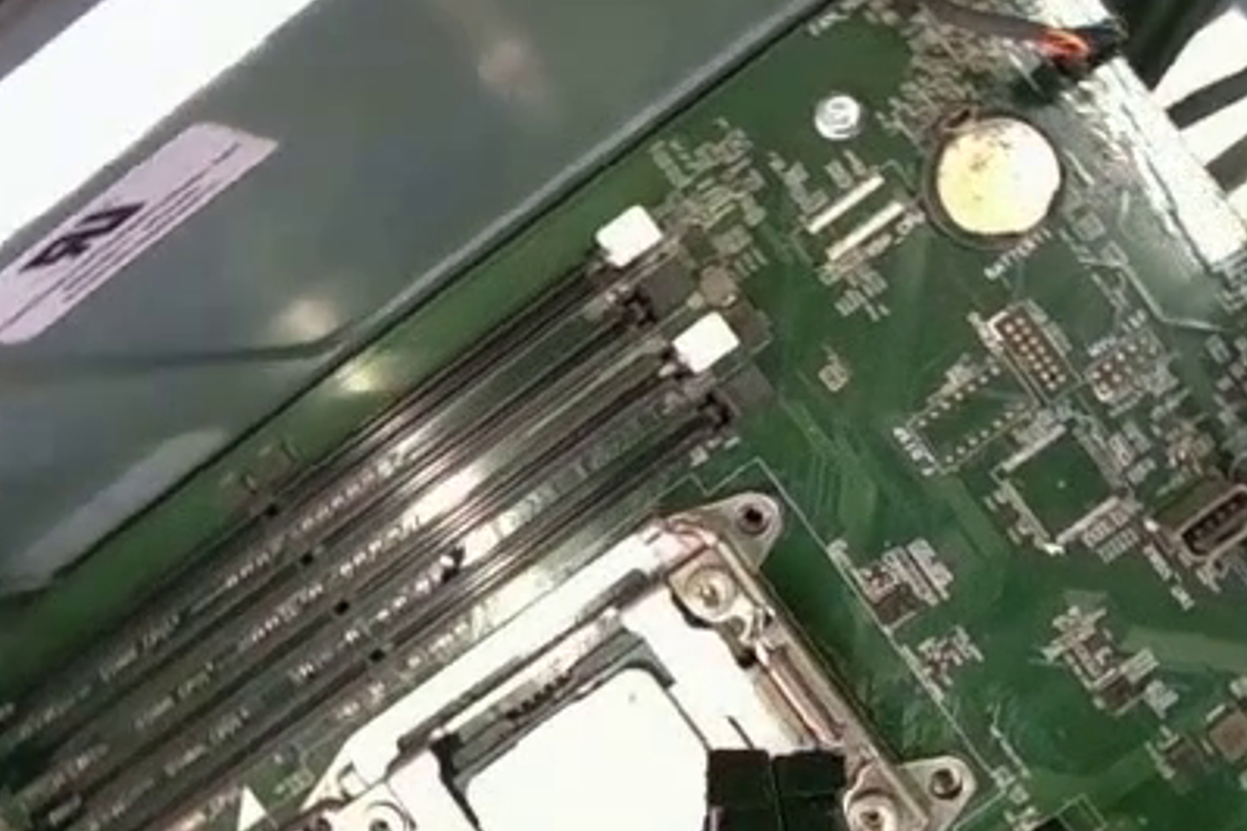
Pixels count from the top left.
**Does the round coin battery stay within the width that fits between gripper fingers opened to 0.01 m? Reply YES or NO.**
NO

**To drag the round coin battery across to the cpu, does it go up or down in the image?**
down

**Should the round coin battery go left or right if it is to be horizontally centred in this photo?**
left

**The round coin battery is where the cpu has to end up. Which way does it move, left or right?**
right

